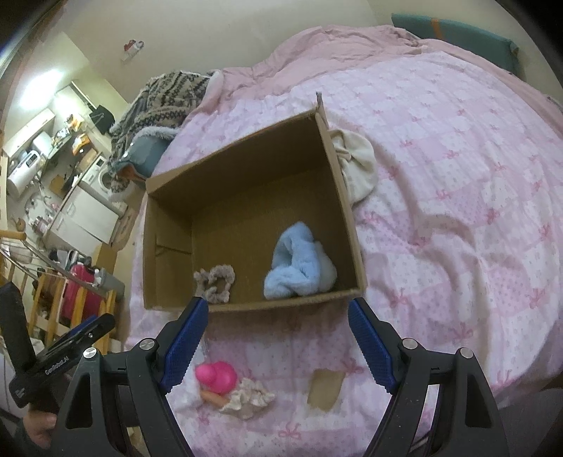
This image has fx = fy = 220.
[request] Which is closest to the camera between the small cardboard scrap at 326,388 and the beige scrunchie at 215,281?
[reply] Going with the small cardboard scrap.
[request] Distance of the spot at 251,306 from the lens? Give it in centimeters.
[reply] The camera is 19.2 cm from the spot at 251,306.
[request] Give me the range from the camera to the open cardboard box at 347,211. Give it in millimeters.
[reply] Maybe 168 mm.
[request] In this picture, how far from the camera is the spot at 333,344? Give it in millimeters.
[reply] 213 mm, roughly.
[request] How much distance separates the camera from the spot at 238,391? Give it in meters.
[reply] About 0.191 m from the camera.
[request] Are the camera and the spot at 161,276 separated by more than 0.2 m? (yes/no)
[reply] yes
